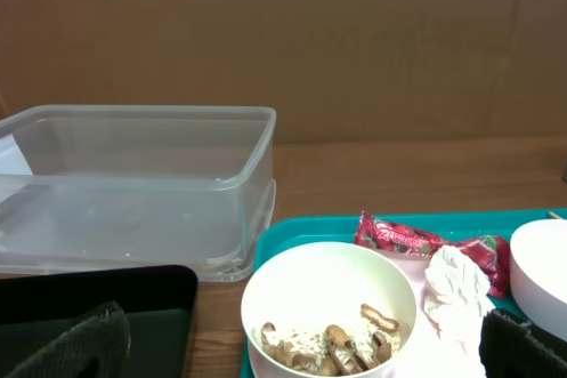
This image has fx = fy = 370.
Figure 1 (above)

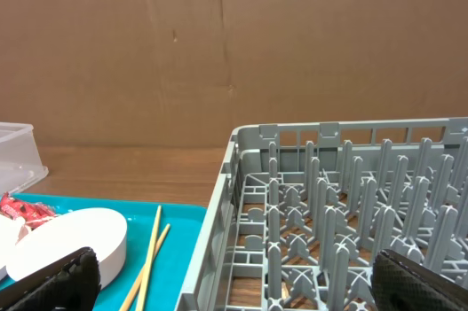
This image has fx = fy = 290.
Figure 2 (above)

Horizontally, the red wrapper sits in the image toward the left.
